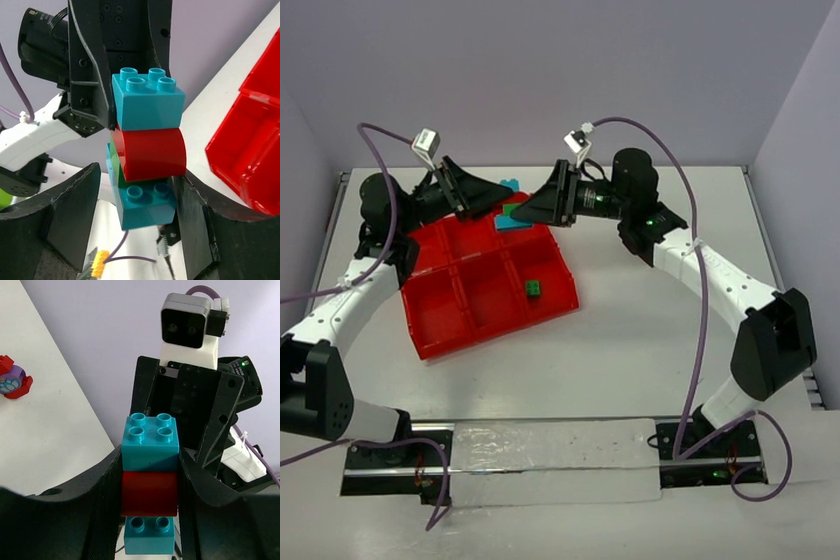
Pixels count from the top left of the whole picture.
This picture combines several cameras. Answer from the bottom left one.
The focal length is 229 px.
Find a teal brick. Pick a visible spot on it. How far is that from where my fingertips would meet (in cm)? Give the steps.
Where the fingertips would meet: at (150, 448), depth ≈ 14.9 cm
Teal brick: at (149, 534), depth ≈ 13.2 cm
Ahead = object depth − fingertip depth = 13.2 − 14.9 = -1.7 cm
Right of the fingertips ≈ 0.0 cm
Down from the fingertips ≈ 4.8 cm
Distance = √(ahead² + right² + down²) = √((-1.7)² + 0.0² + 4.8²) = 5.1 cm
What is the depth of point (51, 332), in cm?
74.6
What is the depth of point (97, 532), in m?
0.078
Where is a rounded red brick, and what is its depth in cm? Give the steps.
Pixel: (149, 493)
Opposite edges: (149, 472), (149, 515)
Apparent size = 515 − 472 = 43 px
True size ≈ 2.3 cm
Distance from the camera = focal length × true size / apparent size = 229 × 2.3 / 43 = 12.2 cm
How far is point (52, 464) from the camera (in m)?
0.541
